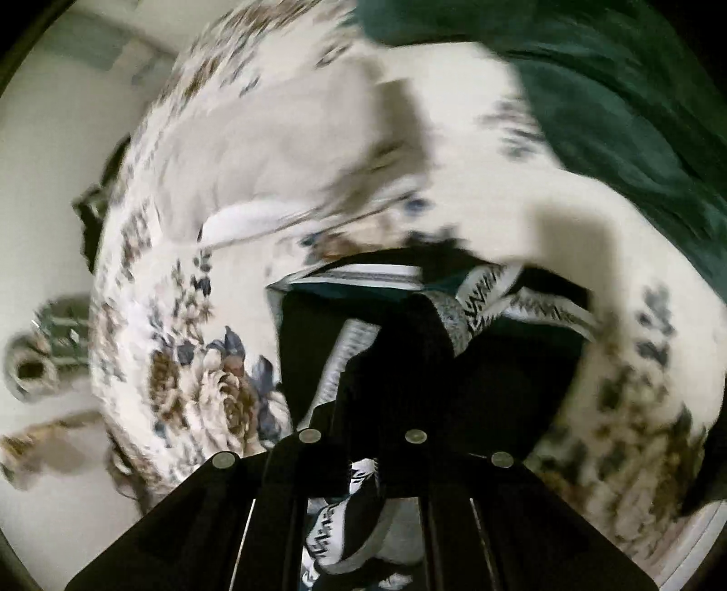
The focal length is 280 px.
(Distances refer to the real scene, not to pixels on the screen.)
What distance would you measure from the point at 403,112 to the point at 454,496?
0.329 m

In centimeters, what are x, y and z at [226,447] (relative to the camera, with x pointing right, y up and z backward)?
(-17.3, -17.3, -29.2)

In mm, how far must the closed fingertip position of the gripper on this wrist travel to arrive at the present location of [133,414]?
561

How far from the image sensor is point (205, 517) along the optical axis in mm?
47

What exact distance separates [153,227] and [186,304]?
0.185 meters

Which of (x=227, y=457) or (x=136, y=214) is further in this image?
(x=136, y=214)

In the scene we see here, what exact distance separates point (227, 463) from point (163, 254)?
0.407m

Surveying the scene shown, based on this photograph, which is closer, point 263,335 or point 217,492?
point 217,492

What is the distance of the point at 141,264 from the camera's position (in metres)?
0.376

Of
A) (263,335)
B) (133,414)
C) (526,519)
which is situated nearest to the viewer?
(526,519)

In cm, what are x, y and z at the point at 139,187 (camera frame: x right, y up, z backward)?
(-48.8, 26.2, -42.0)

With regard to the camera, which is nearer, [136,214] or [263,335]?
[263,335]

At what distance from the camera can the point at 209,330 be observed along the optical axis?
30.5 cm

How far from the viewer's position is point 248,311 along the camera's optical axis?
0.934 feet

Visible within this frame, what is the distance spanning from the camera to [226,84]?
13.76 inches

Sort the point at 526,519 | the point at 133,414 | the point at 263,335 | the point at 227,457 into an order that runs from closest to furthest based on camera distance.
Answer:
the point at 526,519, the point at 227,457, the point at 263,335, the point at 133,414

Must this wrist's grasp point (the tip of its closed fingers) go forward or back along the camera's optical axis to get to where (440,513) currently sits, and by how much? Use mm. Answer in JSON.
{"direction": "back", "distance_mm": 78}

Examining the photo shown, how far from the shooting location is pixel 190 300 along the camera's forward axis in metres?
0.318

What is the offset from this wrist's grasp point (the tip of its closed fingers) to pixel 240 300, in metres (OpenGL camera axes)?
(-0.138, 0.046, -0.159)

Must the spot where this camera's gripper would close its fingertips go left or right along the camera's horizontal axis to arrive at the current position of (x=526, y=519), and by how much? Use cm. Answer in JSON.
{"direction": "right", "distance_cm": 4.0}

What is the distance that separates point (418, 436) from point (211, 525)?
6.4 cm

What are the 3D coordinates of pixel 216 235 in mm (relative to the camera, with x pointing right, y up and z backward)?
(-171, 85, -284)

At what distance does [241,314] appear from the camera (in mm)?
288

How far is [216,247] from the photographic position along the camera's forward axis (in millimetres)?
305

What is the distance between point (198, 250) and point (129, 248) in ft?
0.928

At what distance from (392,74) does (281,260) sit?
10.78 inches

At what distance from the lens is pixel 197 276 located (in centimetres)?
31.3
